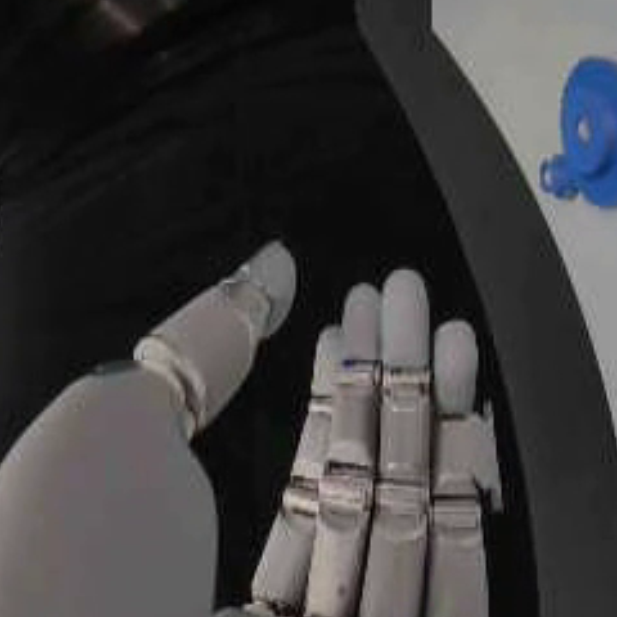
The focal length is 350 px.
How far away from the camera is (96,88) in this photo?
1273 mm

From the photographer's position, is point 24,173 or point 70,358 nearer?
point 70,358

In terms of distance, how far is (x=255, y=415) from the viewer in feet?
2.20

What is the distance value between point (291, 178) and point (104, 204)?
652 millimetres

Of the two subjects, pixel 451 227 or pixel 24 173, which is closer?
pixel 451 227

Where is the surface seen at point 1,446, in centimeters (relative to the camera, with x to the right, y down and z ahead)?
(-92.4, 28.9, 75.2)

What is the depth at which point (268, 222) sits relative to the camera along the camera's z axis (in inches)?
34.04

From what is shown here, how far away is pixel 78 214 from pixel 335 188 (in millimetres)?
893

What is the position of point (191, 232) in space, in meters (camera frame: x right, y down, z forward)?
(-0.302, -0.170, 0.904)

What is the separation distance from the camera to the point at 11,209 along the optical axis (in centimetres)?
128.3

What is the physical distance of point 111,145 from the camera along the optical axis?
47.49 inches

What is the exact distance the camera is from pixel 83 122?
4.262 feet

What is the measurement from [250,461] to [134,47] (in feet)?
4.52

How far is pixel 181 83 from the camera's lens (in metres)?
1.25

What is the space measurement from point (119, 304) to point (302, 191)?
0.53 m

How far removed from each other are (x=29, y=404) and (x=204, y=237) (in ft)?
2.14

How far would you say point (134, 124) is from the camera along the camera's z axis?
1217mm

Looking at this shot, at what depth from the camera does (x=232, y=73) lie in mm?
1191

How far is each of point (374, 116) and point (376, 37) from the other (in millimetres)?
479

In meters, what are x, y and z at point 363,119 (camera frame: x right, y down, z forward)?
(0.163, -0.422, 0.959)

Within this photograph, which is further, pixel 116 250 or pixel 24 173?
pixel 24 173
